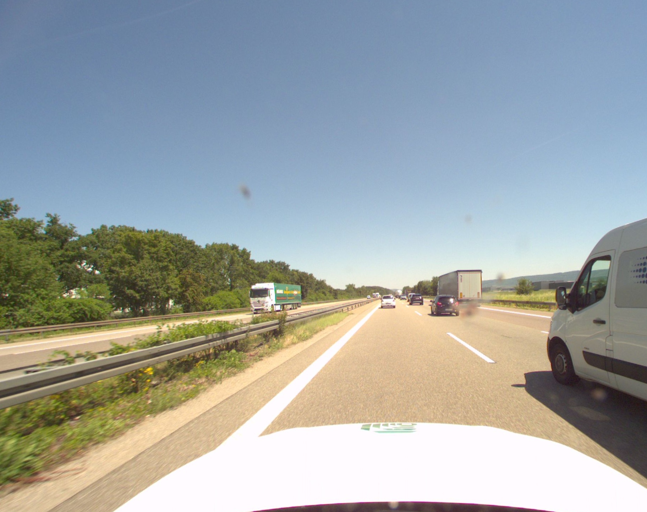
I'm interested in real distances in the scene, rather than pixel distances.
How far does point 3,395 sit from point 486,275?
1357 inches

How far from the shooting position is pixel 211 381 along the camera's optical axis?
6694 mm

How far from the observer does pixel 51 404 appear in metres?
5.07

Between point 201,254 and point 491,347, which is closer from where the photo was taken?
point 491,347

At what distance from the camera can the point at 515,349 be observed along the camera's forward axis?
8.34 m

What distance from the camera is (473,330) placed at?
13.1 metres

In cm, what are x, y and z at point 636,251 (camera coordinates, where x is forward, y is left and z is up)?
(351, -370, 8)

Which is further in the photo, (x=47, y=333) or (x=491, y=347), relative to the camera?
(x=47, y=333)

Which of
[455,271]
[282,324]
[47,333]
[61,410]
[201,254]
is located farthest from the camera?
[201,254]

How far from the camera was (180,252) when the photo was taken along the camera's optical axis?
206 ft

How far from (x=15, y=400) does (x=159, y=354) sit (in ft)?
8.11

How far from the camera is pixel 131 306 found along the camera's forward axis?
126 feet

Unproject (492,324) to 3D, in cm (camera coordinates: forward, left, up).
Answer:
(1555, -838, -328)

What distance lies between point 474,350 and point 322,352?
4.07 metres

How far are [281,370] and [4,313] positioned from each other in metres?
28.0

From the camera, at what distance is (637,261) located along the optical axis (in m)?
3.59

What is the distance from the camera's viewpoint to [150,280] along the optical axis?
3815cm

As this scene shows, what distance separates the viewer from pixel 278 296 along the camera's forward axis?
48.9 meters

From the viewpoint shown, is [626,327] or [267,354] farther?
[267,354]

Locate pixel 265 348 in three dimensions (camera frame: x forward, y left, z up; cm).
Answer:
(1065, 166, -277)

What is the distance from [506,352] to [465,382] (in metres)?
3.42

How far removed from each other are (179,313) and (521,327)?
4120cm

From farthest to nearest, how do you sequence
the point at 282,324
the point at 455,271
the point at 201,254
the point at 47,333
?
the point at 201,254 > the point at 455,271 > the point at 47,333 > the point at 282,324
